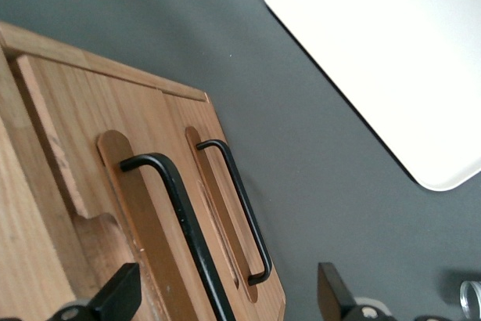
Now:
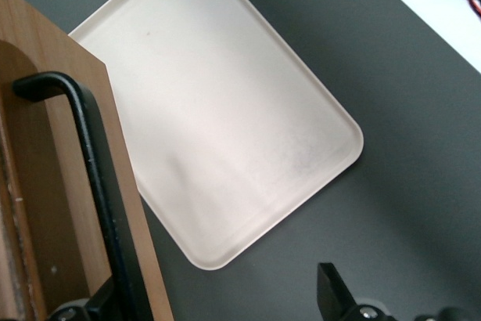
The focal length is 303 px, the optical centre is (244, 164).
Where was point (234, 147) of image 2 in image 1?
[466, 70]
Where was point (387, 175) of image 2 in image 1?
out of view
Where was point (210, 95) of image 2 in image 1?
[442, 13]
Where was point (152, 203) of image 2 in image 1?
[373, 131]
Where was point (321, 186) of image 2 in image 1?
out of view
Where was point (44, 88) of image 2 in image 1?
moved
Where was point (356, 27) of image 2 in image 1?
out of view
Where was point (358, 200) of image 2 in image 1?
out of view
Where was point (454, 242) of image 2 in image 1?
out of view
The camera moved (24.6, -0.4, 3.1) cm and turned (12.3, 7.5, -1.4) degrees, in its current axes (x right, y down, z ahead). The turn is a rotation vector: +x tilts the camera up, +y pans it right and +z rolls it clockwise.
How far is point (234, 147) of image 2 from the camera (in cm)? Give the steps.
Match in image 1: (466, 70)
Lens distortion: small
Without the rotation = (466, 70) rotated by (-12.3, -7.5, 1.4) degrees = (404, 147)
Shift in x = 404 - 234 = 170 px
Pixels from centre = 404 - 244 = 160 px
Depth = (focal length * move right - pixels from centre * move ahead) / shift = (303 * 24.6 - 160 * 3.1) / 170 = (7453.8 - 496) / 170 = 6957.8 / 170 = 40.9 cm
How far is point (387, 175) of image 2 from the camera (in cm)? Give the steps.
Match in image 1: out of view, so can't triangulate
Depth ~ 38.1 cm
